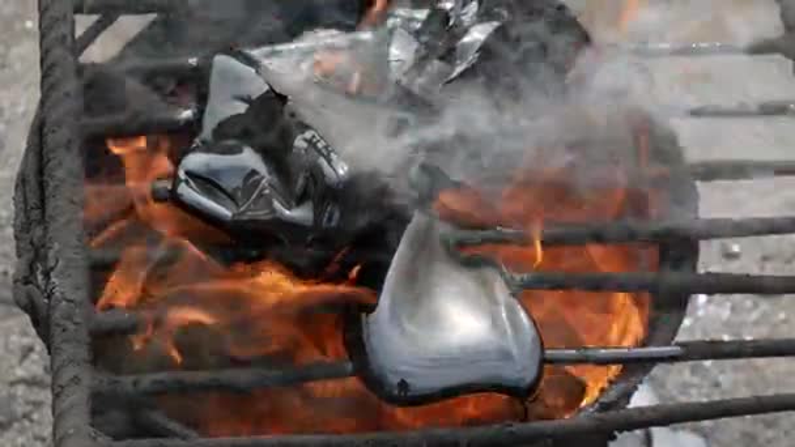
<question>Across, is the shiny metallic piece at pixel column 446, row 326 bigger than 50 mm?
(A) Yes
(B) No</question>
<answer>(A)</answer>
<question>What's the distance to the shiny metallic piece at pixel column 446, row 326 from the camera position?
(A) 1198 mm
(B) 348 mm
(C) 645 mm</question>
<answer>(A)</answer>
